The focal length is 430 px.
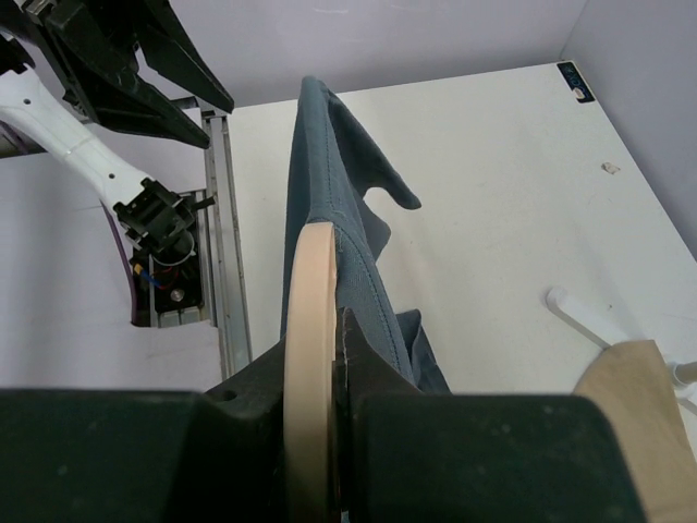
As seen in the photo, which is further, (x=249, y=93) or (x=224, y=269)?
(x=249, y=93)

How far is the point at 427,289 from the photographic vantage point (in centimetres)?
64.5

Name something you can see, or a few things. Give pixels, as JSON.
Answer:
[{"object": "hanger", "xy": [309, 315]}, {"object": "t-shirt", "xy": [340, 218]}]

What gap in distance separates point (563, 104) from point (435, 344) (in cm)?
55.0

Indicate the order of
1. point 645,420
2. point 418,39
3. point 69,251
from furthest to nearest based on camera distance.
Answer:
point 418,39, point 69,251, point 645,420

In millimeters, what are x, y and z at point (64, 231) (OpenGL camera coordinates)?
(-461, 59, -684)

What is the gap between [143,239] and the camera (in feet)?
1.790

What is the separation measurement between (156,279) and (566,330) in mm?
606

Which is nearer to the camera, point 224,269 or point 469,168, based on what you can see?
point 224,269

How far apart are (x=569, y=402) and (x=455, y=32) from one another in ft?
2.939

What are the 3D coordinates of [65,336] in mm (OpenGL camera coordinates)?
(-409, -98, -610)

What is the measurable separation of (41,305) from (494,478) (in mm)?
762

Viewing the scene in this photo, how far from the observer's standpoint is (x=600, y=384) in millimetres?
575

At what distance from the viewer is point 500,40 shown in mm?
823

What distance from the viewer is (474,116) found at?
2.607 feet

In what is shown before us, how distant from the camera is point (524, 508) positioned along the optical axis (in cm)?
2.9

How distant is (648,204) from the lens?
0.713 meters

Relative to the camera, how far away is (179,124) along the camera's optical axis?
1.015ft
